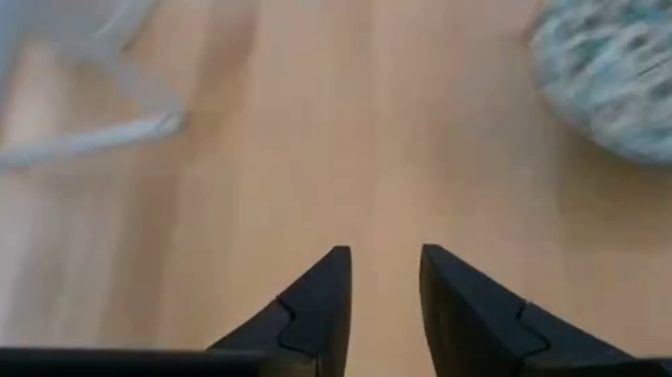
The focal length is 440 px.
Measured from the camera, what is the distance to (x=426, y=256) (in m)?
0.101

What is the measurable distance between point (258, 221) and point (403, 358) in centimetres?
11.8

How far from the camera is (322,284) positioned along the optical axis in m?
0.084

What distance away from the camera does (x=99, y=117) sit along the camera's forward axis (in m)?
0.364

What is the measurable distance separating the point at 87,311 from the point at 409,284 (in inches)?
8.45

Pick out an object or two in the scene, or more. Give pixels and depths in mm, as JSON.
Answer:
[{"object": "lone bowl", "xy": [660, 56], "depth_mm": 211}]

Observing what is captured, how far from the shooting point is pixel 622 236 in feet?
0.657

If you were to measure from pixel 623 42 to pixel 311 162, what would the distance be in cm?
17.7

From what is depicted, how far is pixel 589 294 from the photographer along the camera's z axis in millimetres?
196

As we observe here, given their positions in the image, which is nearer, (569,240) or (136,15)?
(569,240)

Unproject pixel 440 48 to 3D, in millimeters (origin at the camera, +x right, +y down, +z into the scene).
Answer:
(65, -88, 274)

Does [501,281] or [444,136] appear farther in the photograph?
[444,136]

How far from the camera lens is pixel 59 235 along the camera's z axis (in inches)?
12.82

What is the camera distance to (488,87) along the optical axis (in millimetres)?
253

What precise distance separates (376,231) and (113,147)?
0.228 metres

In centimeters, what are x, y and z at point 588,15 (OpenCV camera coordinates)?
(12.3, -8.4, 21.2)

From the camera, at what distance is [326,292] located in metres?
0.079

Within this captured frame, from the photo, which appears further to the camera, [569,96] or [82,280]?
[82,280]
